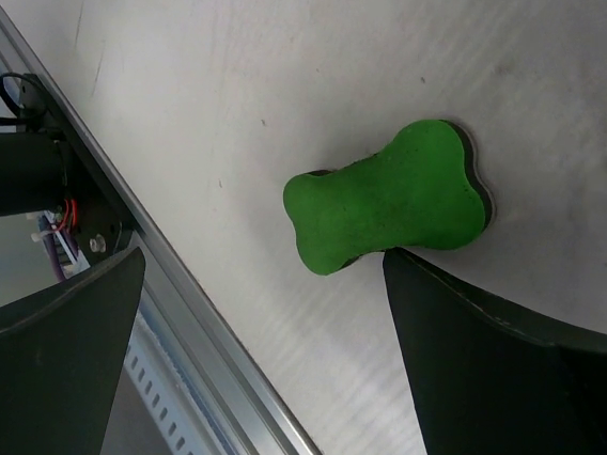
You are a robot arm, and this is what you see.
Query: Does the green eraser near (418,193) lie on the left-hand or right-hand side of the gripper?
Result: right
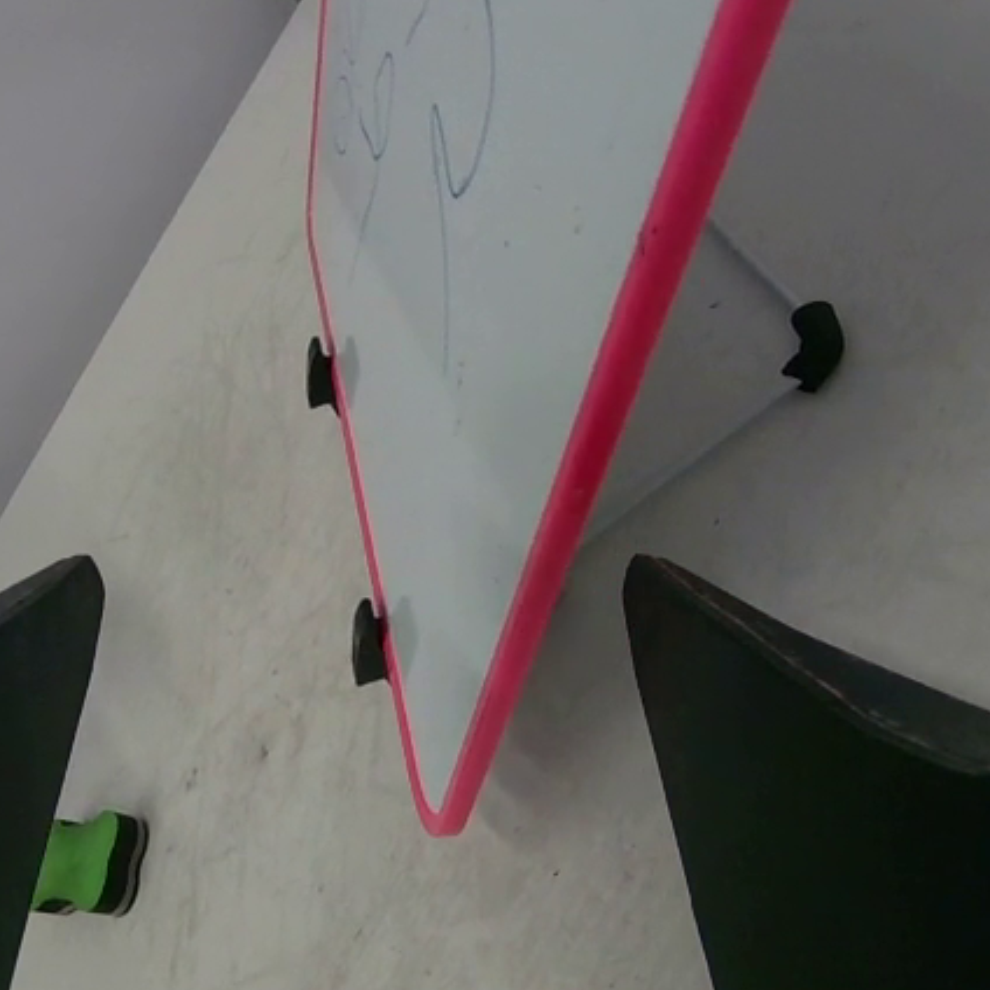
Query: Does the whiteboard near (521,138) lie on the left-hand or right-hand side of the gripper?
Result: right
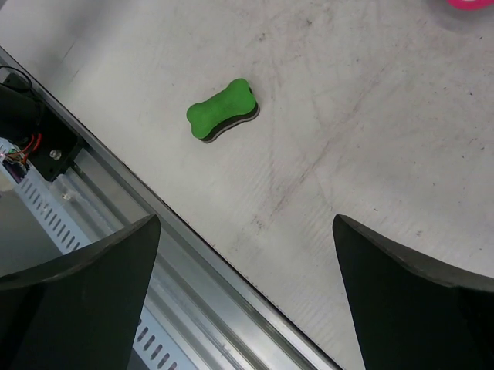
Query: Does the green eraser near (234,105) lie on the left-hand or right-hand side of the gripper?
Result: left
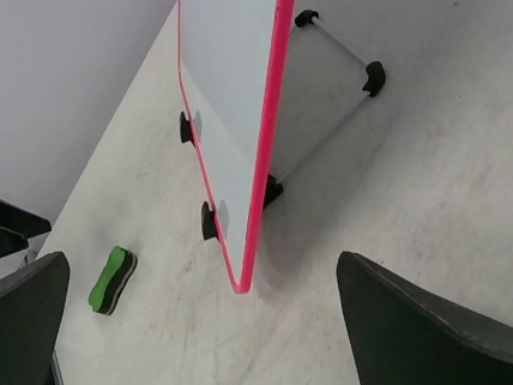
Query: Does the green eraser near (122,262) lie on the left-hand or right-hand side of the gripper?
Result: left
